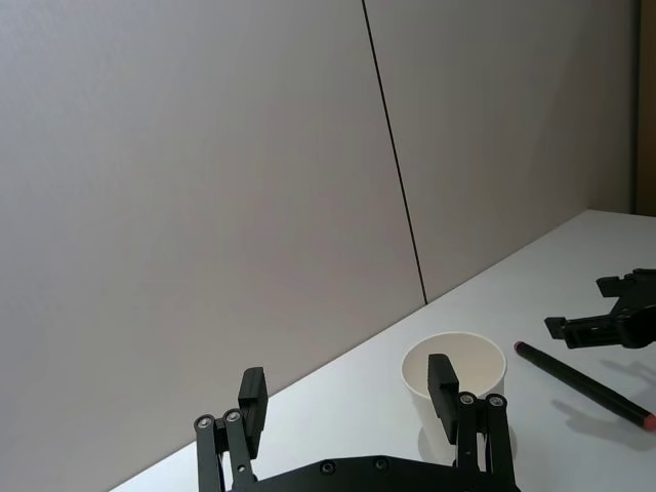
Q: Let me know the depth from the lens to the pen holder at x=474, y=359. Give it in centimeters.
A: That's 35.2 centimeters.
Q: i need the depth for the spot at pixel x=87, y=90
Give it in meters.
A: Maybe 0.375 meters.
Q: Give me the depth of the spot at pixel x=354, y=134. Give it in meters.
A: The camera is 0.515 meters from the spot at pixel x=354, y=134.
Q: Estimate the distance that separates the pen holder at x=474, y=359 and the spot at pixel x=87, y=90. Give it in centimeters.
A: Looks like 43.0 centimeters.
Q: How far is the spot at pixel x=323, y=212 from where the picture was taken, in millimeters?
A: Its depth is about 519 millimeters.
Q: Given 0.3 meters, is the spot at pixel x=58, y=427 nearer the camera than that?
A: Nope.
